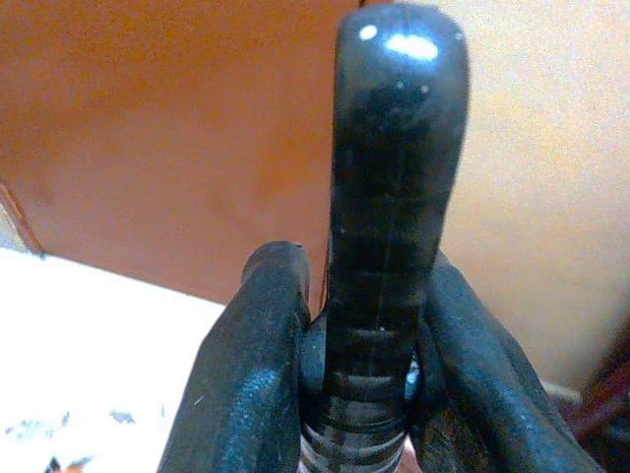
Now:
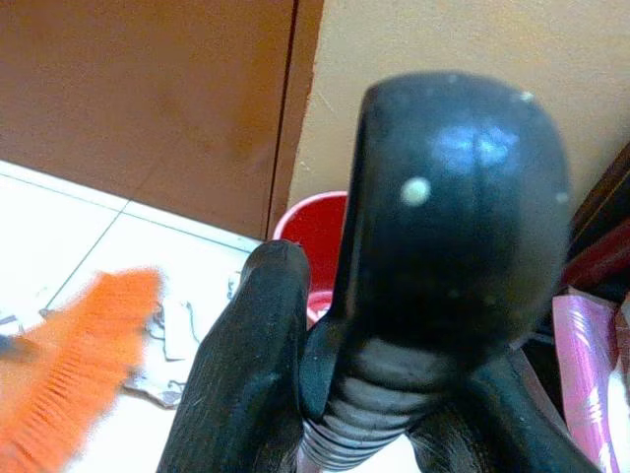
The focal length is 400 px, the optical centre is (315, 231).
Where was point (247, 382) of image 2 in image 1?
on the gripper
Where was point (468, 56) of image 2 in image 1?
[515, 162]
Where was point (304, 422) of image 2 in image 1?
on the gripper
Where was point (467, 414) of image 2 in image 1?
on the gripper
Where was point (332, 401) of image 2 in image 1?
on the gripper
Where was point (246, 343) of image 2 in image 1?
on the gripper
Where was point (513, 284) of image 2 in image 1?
on the gripper
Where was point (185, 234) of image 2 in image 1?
hidden
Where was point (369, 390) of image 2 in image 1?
moved
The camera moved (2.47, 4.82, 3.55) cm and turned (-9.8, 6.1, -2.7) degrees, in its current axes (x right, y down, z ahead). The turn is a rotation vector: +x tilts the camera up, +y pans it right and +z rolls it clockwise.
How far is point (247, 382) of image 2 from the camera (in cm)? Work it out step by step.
In image 1: it moves with the camera, so can't triangulate
Depth ≈ 5.7 cm
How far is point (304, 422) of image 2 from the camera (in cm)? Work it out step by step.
In image 1: it moves with the camera, so can't triangulate
Depth ≈ 7.2 cm
